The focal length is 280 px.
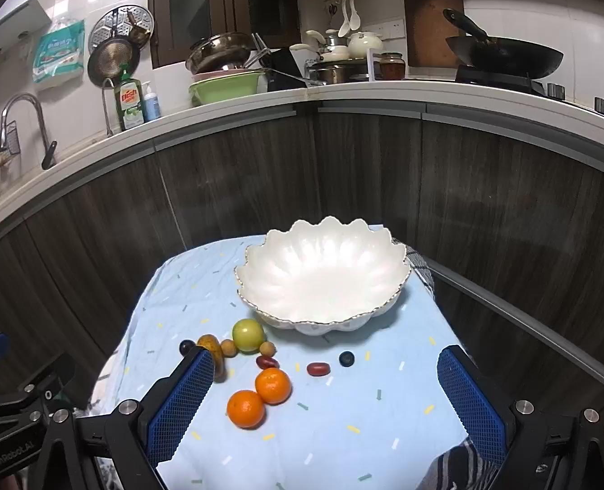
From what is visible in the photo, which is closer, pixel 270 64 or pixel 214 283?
pixel 214 283

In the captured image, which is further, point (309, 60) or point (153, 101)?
point (309, 60)

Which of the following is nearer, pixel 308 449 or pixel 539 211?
pixel 308 449

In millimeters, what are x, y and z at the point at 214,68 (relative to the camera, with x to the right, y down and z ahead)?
(-339, -667, 854)

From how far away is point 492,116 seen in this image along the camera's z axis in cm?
33.9

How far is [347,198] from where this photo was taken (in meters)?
0.776

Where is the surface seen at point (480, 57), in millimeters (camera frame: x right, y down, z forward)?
(413, -472, 453)

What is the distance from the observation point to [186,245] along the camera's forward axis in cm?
71.8

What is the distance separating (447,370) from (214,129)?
70.9cm

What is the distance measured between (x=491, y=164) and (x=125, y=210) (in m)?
0.789

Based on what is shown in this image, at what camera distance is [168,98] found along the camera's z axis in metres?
0.955

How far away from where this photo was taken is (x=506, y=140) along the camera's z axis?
33.6cm

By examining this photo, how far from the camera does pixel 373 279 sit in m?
0.475

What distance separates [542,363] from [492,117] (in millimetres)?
490

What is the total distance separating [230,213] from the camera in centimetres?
75.9

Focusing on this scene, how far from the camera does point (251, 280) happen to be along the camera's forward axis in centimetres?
47.2

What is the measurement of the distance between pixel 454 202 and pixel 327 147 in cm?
41.0

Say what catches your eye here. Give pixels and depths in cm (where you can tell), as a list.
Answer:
- dark plum (186, 346)
- green apple (247, 335): 37.3 cm
- dark blueberry (346, 359): 34.3 cm
- light blue cloth (321, 452): 24.1 cm
- empty white scalloped bowl (321, 279): 51.1 cm
- yellow-brown mango (210, 344)
